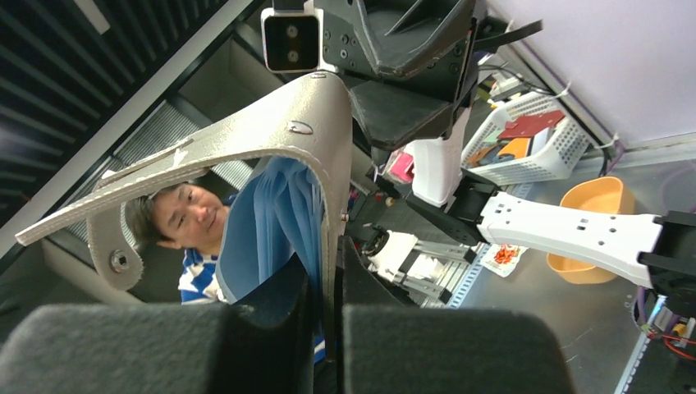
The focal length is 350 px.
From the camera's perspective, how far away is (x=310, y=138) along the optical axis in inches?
3.75

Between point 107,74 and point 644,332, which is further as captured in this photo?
point 107,74

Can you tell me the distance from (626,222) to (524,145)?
18.47 inches

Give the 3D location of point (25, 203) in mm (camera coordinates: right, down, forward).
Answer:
(-2820, 72, 3093)

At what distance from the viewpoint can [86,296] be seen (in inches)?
142.50

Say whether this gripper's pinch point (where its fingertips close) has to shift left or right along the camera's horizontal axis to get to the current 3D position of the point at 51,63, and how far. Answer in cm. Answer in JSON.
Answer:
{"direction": "left", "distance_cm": 201.7}

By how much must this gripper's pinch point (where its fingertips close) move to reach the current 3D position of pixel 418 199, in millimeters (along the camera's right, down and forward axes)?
(118, -12, 385)

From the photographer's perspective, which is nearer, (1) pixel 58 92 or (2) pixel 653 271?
(2) pixel 653 271

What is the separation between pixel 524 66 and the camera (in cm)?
63.0

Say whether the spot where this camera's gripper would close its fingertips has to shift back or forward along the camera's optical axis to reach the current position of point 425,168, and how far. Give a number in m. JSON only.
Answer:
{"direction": "forward", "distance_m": 0.316}

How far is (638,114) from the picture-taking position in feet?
1.958

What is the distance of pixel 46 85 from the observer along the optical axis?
2494 millimetres

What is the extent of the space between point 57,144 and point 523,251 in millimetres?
3707

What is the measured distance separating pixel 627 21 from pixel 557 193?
1.114 ft

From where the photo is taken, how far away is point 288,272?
0.324 ft

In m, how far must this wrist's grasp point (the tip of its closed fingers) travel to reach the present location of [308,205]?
0.055

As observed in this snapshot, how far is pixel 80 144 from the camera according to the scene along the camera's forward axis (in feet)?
10.652

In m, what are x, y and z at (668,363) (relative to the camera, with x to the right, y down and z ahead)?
(0.369, 0.192, 0.401)

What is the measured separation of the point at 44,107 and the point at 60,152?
610mm

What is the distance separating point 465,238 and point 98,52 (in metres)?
3.256

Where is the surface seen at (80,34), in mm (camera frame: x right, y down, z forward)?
(-1867, -1129, 2466)

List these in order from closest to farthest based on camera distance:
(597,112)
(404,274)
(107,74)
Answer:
(597,112) < (404,274) < (107,74)

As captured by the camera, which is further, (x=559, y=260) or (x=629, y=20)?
(x=559, y=260)

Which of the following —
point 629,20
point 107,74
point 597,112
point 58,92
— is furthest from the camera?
point 107,74

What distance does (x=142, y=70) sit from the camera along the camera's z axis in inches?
134.37

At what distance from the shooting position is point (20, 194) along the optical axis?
301.9cm

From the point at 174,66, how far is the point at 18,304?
2731 mm
